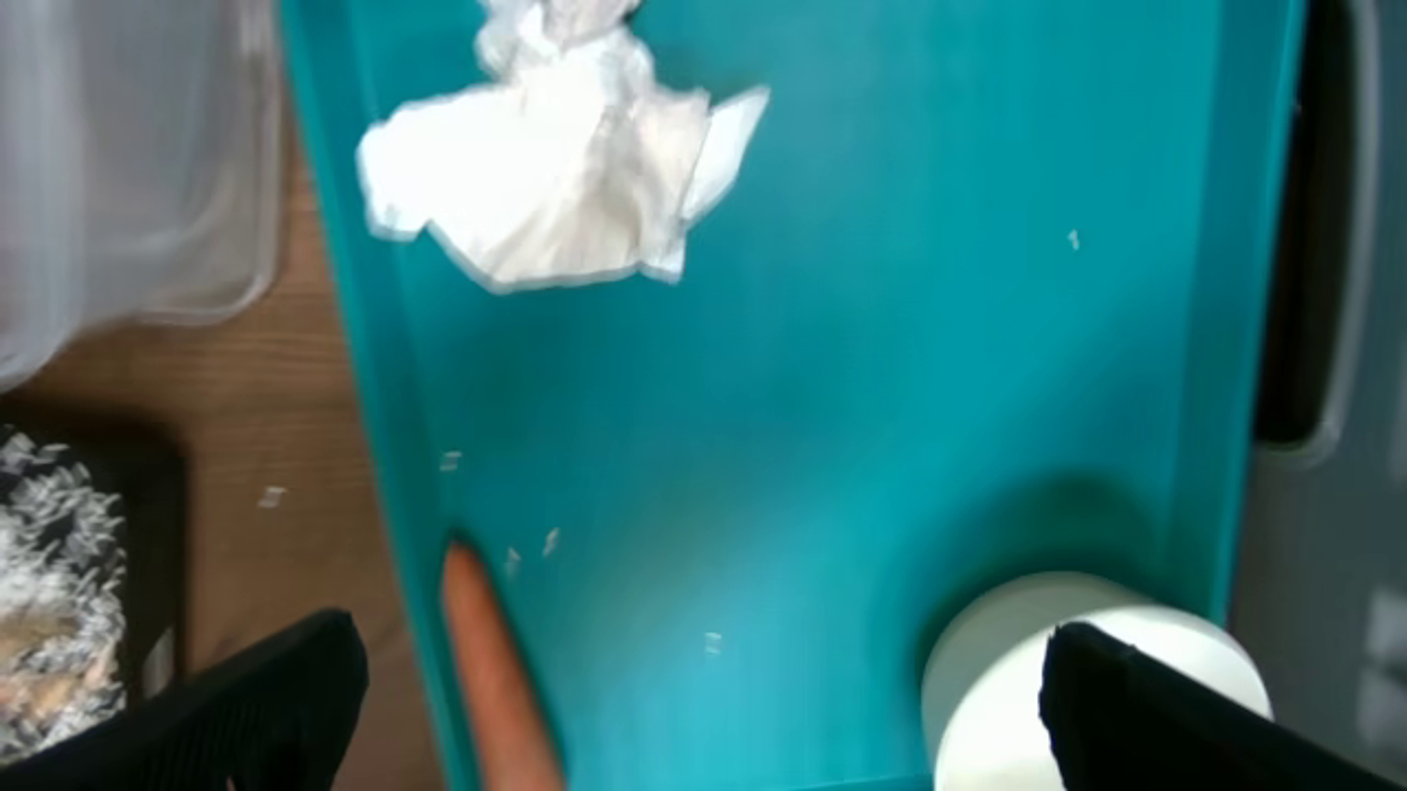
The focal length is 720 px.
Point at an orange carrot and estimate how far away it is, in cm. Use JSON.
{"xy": [495, 686], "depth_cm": 25.8}
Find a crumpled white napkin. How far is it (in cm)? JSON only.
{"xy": [559, 170], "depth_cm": 20.1}
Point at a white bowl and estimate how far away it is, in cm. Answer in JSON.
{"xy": [1001, 708], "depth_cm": 23.7}
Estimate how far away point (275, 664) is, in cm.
7.7
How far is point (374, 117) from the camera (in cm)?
22.3
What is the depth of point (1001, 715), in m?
0.238
